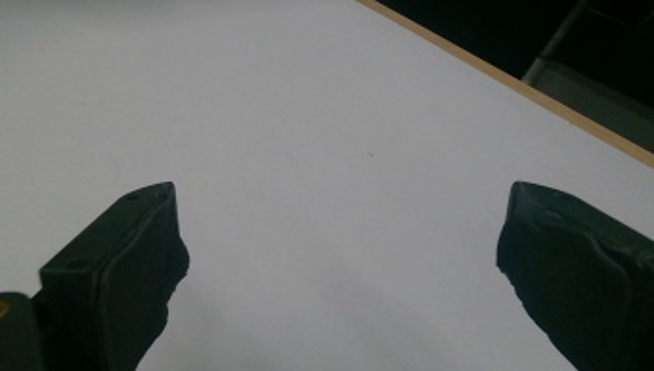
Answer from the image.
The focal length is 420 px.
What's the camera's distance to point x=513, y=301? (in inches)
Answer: Somewhere near 8.3 in.
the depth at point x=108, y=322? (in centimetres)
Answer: Somewhere near 6.1 cm.
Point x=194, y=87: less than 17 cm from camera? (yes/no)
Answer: no
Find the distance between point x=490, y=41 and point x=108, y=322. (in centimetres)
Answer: Estimated: 181.6 cm.
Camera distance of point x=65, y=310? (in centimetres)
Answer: Its depth is about 6.0 cm.
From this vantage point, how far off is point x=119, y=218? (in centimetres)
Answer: The camera is 7.6 cm from point x=119, y=218.
